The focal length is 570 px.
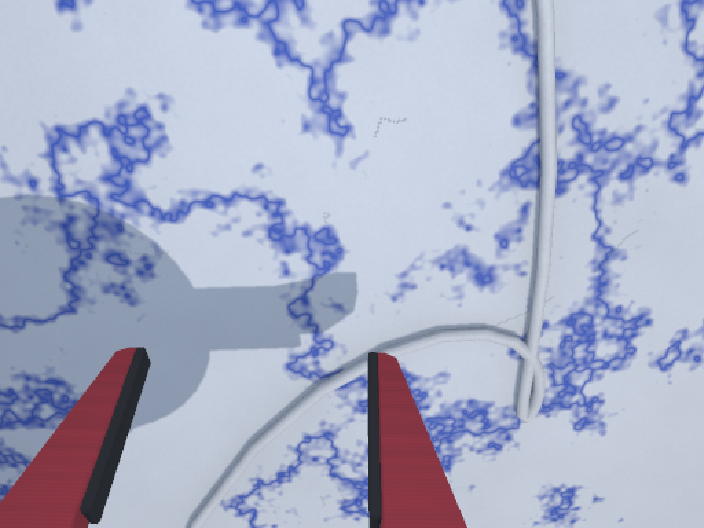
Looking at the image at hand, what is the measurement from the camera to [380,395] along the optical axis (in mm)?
113

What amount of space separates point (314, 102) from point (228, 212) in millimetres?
32

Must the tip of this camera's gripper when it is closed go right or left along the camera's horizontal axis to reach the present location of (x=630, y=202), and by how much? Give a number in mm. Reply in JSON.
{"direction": "right", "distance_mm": 88}

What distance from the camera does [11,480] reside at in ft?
0.534

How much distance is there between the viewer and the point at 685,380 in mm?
164

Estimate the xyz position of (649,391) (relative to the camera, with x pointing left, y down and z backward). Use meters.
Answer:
(-0.086, 0.037, -0.165)

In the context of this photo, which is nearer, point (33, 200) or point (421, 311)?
point (33, 200)

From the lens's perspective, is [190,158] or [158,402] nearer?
[190,158]

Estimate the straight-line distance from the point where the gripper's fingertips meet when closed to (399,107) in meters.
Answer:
0.062

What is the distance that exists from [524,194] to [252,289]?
2.75 inches

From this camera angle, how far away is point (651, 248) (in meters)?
0.144

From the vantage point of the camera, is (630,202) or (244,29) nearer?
(244,29)

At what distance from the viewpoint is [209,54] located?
0.117m

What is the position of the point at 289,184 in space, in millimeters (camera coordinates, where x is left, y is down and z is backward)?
(14, -18, -130)

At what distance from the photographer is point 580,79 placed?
0.407 ft

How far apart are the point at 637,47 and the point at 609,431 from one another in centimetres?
10.9

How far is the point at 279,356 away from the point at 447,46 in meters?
0.086

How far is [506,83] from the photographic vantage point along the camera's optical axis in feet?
0.404

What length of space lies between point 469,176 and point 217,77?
60 mm

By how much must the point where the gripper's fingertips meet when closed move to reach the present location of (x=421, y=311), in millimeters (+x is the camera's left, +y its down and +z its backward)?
(-38, -8, -24)

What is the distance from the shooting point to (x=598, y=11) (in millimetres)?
118

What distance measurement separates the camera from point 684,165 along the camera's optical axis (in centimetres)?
13.5

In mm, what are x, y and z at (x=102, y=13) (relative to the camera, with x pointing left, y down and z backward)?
(49, -49, -112)

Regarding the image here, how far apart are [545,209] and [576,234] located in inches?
0.54
